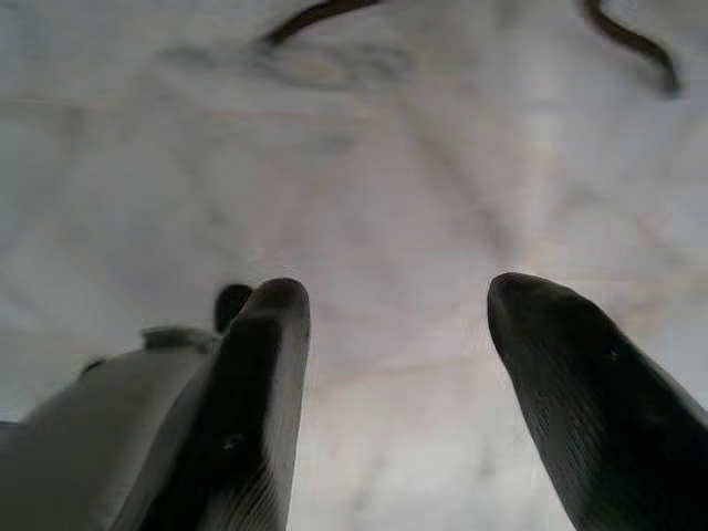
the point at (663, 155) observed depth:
75.3 cm
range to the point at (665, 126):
75.8 cm
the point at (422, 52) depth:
75.5 cm
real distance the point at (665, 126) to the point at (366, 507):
79.2 cm
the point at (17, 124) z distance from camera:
76.4 cm
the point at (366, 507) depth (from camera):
66.5 cm
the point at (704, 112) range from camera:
76.2 cm
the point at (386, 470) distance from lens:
66.8 cm
